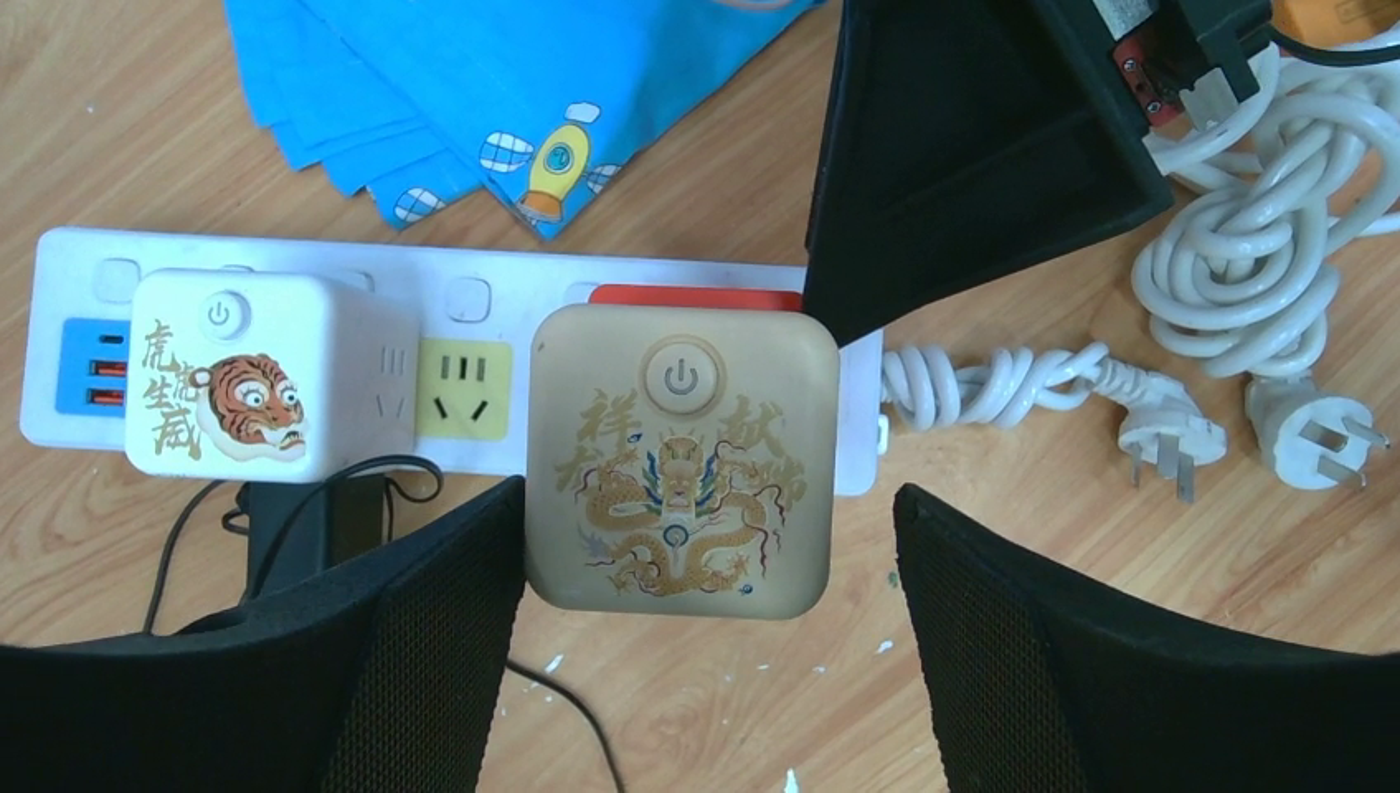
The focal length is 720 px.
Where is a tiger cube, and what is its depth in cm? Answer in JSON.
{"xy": [274, 354], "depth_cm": 18.7}
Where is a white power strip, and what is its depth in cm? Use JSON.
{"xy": [482, 296], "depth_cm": 24.7}
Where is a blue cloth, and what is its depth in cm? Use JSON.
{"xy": [439, 98], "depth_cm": 26.8}
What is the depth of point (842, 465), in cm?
24.5
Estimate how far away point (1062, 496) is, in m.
0.271
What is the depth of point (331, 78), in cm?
27.2
